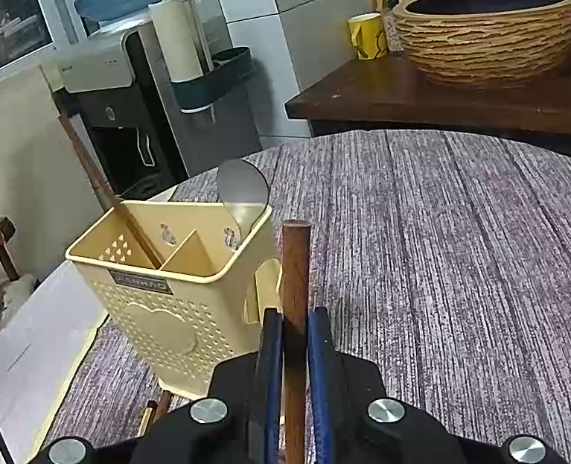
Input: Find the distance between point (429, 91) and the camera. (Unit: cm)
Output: 78.5 centimeters
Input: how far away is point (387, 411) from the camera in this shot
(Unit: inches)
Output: 2.9 inches
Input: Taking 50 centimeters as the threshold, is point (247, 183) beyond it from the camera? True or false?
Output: false
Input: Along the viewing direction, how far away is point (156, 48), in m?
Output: 0.846 meters
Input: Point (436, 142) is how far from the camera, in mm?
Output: 614 millimeters
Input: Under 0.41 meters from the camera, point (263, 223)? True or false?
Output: true
